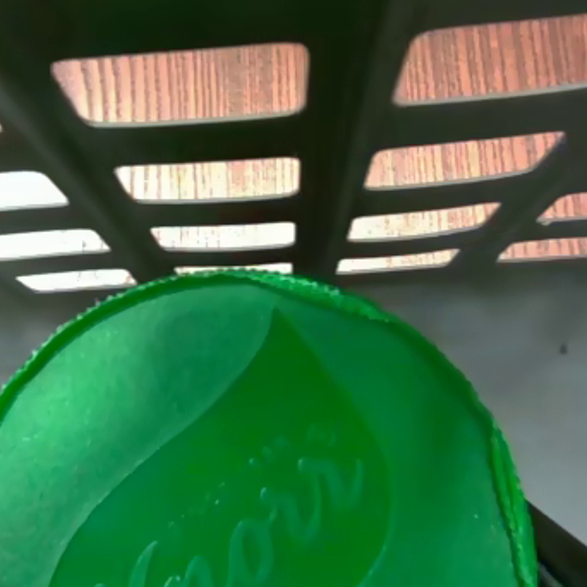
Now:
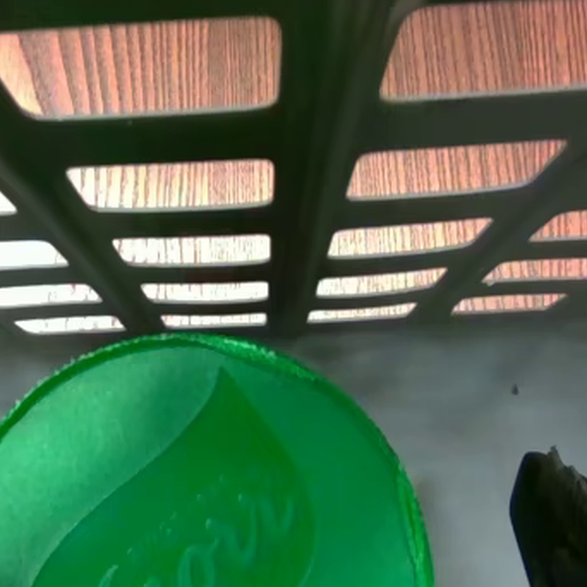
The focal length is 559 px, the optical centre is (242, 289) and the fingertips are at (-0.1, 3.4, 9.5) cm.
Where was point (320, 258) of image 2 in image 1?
[355, 190]
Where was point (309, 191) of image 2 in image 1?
[349, 96]
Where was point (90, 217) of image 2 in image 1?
[87, 136]
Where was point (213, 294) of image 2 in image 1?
[233, 239]
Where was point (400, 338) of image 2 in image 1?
[438, 293]
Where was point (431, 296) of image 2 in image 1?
[477, 239]
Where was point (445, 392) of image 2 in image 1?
[487, 351]
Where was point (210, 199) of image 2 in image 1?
[229, 107]
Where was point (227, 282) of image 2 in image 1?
[249, 223]
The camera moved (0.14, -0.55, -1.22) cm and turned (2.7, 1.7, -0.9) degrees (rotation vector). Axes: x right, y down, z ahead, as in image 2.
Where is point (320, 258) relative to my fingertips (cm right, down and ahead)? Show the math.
In image 1: (355, 190)
Lens distortion: small
Without the rotation = (355, 190) rotated by (-2.7, -1.7, 0.9) degrees = (338, 219)
Parallax in y = 219 - 258 = -39 px
Pixels from centre = 219 - 289 = -70 px
Depth = (focal length * move down - pixels from centre * move ahead) / parallax = (559 * (-0.55) - (-70) * (-1.22)) / (-39) = (-307.45 - 85.4) / (-39) = -392.85 / (-39) = 10.1 cm
Right of the camera = (x - centre x) * depth / focal length = (320 - 242) * 10.1 / 559 = 1.4 cm
Down from the camera = (y - centre y) * depth / focal length = (258 - 289) * 10.1 / 559 = -0.6 cm
Offset = (right, down, depth) - fingertips = (1.4, -0.6, 10.1) - (-0.1, 3.4, 9.5) = (1.5, -4.0, 0.6) cm
Between the fingers? no
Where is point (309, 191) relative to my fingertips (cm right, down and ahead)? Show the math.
In image 1: (349, 96)
Lens distortion: small
Without the rotation = (349, 96) rotated by (-2.7, -1.7, 0.9) degrees = (333, 127)
Parallax in y = 127 - 191 = -64 px
Pixels from centre = 127 - 289 = -162 px
Depth = (focal length * move down - pixels from centre * move ahead) / parallax = (559 * (-0.55) - (-162) * (-1.22)) / (-64) = (-307.45 - 197.64) / (-64) = -505.09 / (-64) = 7.9 cm
Right of the camera = (x - centre x) * depth / focal length = (309 - 242) * 7.9 / 559 = 0.9 cm
Down from the camera = (y - centre y) * depth / focal length = (191 - 289) * 7.9 / 559 = -1.4 cm
Offset = (right, down, depth) - fingertips = (0.9, -1.4, 7.9) - (-0.1, 3.4, 9.5) = (1.0, -4.8, -1.6) cm
Between the fingers? no
